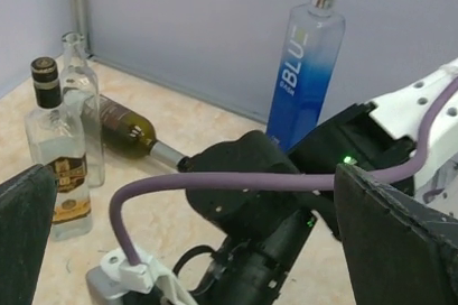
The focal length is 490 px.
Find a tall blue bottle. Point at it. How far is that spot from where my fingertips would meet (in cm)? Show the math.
Where the fingertips would meet: pixel (192, 175), depth ≈ 14.9 cm
Tall blue bottle: pixel (304, 67), depth ≈ 70.6 cm
Ahead = object depth - fingertip depth = 70.6 - 14.9 = 55.7 cm
Right of the fingertips ≈ 16.2 cm
Down from the fingertips ≈ -8.4 cm
Straight-line distance = sqrt(ahead^2 + right^2 + down^2) = sqrt(55.7^2 + 16.2^2 + (-8.4)^2) = 58.6 cm
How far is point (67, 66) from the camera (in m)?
0.65
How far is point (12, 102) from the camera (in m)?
0.92
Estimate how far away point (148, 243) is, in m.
0.69
